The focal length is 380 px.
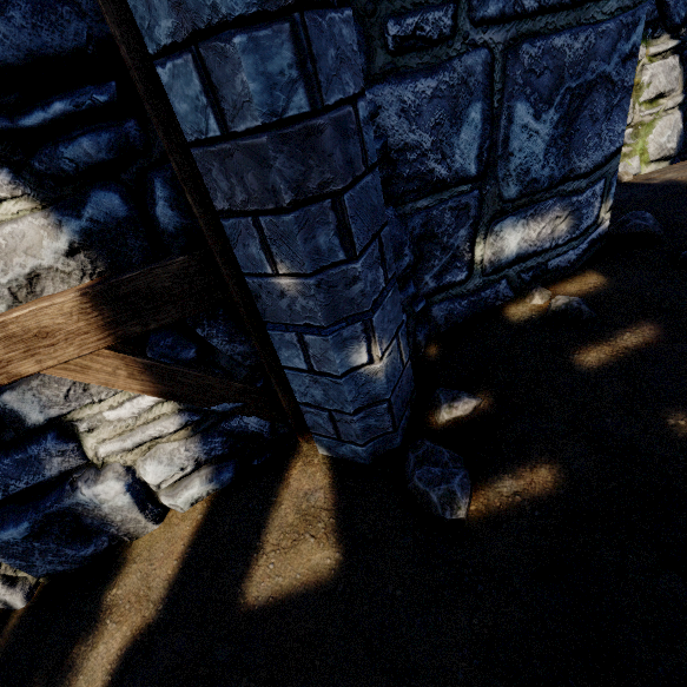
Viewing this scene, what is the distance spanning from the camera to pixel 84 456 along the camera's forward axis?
202 centimetres

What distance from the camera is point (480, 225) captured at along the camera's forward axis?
2.22 meters

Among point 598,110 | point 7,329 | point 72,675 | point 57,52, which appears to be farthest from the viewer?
point 598,110

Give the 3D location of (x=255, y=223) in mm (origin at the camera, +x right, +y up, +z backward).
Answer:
(-317, 433, -1342)

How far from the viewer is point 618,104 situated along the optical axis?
2233 millimetres

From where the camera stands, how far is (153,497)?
226 centimetres

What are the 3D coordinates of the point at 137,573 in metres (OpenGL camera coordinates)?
(-1.15, -1.28, -2.13)

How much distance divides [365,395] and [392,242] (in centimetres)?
83

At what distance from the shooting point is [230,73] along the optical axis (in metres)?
1.04

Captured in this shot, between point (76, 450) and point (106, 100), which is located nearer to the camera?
point (106, 100)

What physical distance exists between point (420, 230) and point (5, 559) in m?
2.93

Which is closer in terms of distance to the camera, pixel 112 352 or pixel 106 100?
pixel 106 100

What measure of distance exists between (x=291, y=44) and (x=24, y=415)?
6.39 ft

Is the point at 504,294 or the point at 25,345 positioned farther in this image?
the point at 504,294

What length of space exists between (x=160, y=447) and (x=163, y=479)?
19 centimetres

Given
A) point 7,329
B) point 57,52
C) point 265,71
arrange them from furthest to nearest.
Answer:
point 7,329 → point 57,52 → point 265,71

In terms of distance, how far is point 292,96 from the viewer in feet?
3.59

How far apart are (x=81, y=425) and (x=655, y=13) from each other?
6.53 meters

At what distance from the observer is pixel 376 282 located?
5.20ft

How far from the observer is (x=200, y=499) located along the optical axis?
7.55ft

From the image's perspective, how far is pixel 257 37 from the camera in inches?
39.4

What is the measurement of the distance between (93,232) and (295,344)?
0.94 meters

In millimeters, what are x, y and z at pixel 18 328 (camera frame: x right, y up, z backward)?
(-1338, 65, -1544)
